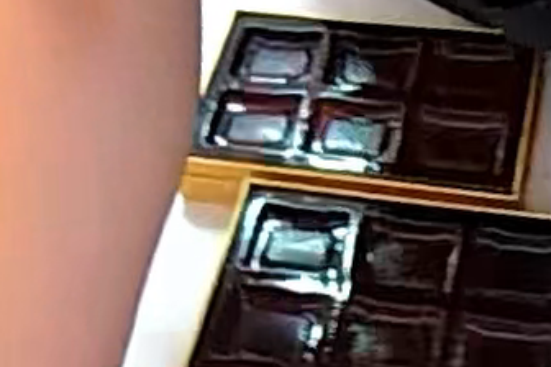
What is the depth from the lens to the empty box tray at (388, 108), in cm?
54.4
